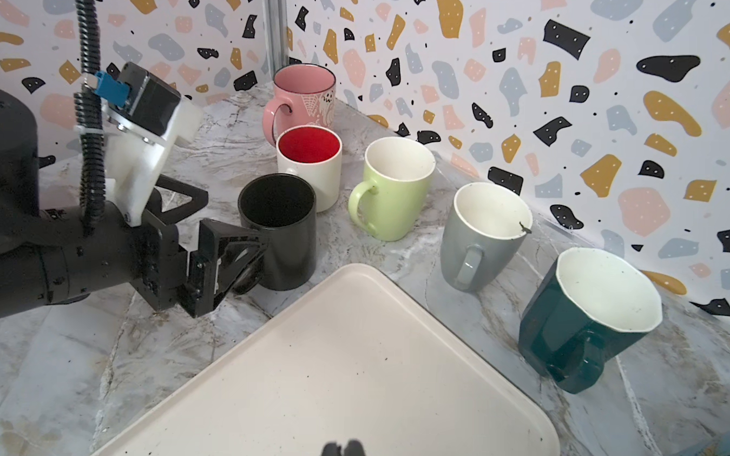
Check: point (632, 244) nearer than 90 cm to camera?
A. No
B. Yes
B. Yes
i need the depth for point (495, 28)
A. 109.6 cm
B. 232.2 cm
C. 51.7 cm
C. 51.7 cm
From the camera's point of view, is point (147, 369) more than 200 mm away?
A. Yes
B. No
A. Yes
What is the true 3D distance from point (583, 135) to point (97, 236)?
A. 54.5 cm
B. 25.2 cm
A. 54.5 cm
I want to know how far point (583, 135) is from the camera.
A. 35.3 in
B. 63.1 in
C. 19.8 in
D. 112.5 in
C. 19.8 in
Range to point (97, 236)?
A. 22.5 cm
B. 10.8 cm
A. 22.5 cm
